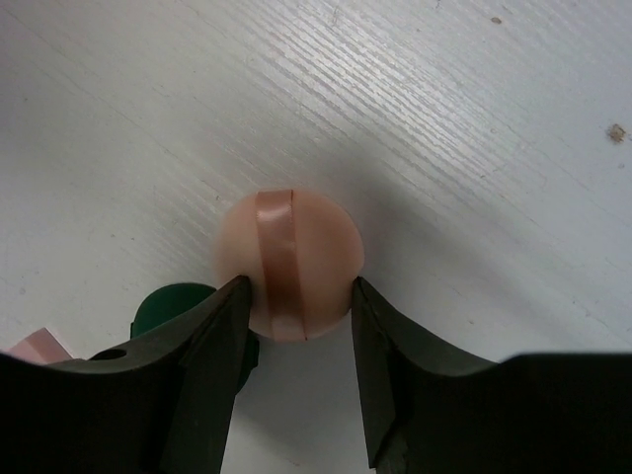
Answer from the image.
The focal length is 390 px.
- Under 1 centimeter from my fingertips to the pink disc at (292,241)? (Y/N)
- N
